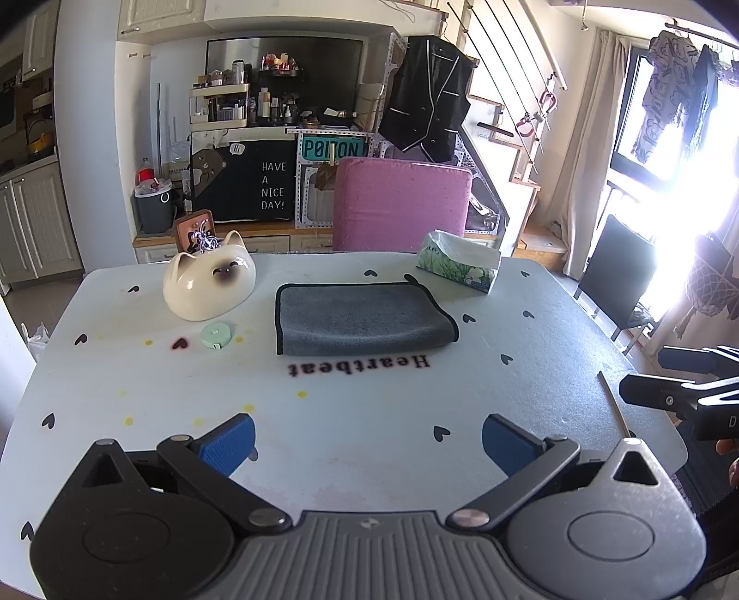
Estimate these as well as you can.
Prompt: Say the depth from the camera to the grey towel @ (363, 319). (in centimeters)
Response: 58.9 cm

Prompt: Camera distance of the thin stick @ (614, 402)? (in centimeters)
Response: 51.9 cm

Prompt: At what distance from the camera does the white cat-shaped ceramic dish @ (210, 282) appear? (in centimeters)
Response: 51.7 cm

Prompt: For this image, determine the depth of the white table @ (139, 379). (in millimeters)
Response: 433 mm

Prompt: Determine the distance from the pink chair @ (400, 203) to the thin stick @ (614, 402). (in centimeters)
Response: 145.5 cm

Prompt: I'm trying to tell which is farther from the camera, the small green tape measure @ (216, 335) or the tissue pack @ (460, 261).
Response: The tissue pack

